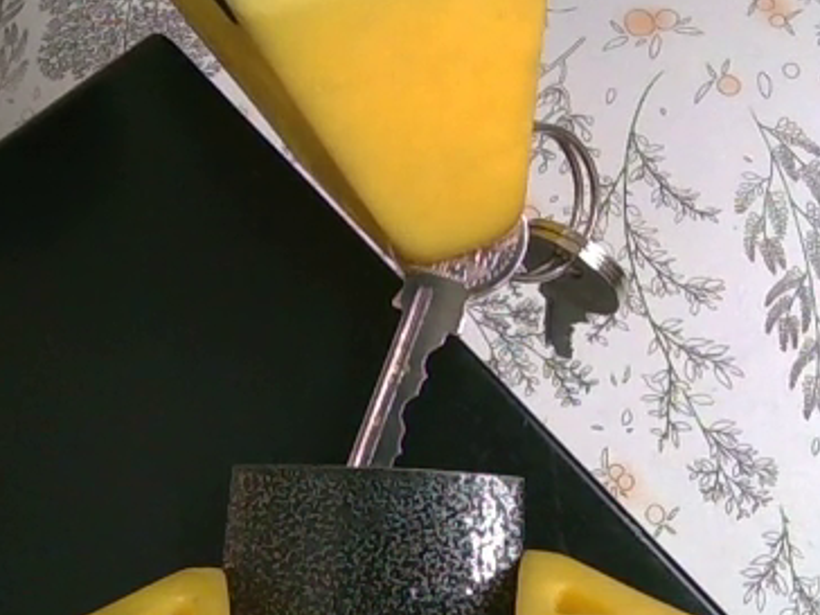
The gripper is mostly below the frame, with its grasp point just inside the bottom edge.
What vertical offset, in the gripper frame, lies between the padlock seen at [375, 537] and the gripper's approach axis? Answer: 11 mm up
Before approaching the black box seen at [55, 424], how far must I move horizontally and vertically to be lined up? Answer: 42 mm to the left; 4 mm up
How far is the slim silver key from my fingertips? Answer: 25 mm
